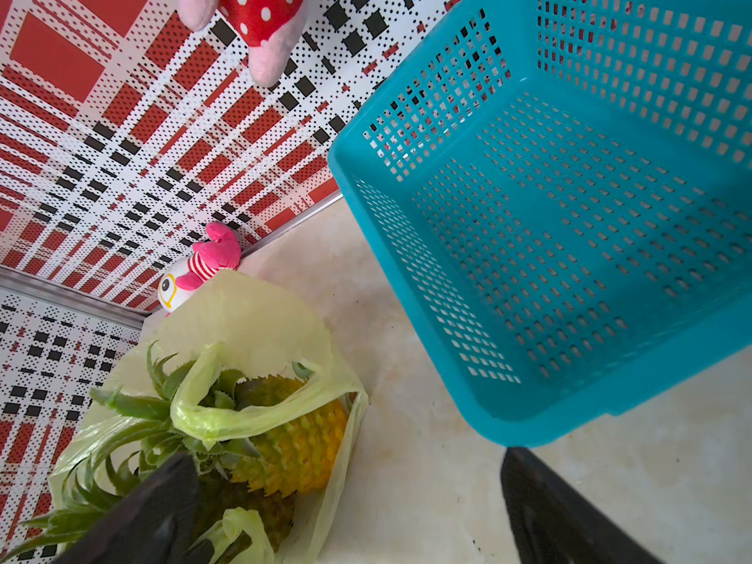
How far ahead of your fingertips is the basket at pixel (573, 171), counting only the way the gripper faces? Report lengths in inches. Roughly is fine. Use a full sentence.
Counting only the direction the gripper points, the basket at pixel (573, 171) is ahead of the jaw tips by 11in.

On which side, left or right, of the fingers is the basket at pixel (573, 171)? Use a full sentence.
Measured against the claw, the basket at pixel (573, 171) lies right.

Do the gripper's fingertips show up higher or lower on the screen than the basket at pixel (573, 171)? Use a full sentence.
The gripper's fingertips are lower in the picture.

